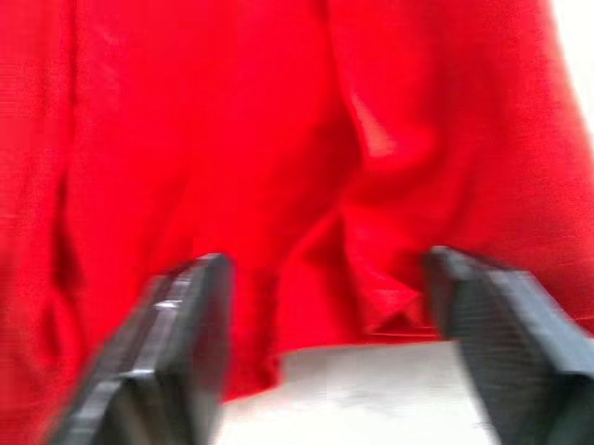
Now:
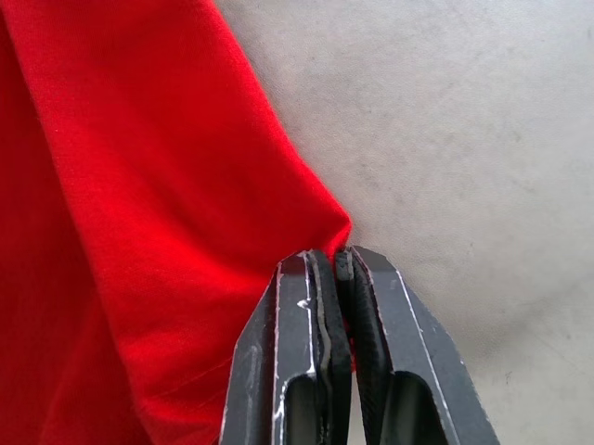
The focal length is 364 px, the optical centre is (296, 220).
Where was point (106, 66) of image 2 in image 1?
out of view
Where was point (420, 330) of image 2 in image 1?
moved
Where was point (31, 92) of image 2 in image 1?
out of view
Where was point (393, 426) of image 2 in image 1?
on the gripper
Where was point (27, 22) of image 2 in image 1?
out of view
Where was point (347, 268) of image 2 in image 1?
on the gripper
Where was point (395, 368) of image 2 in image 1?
on the gripper
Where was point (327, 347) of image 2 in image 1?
on the gripper
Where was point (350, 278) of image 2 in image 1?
on the gripper
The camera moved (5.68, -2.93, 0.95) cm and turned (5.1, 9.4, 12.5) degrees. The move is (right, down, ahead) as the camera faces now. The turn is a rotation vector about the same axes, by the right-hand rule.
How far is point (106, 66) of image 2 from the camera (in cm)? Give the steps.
In image 1: out of view, so can't triangulate
Estimated depth ~ 11.1 cm
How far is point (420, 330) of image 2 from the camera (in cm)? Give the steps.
In image 1: it moved, so can't triangulate
Estimated depth ~ 6.5 cm
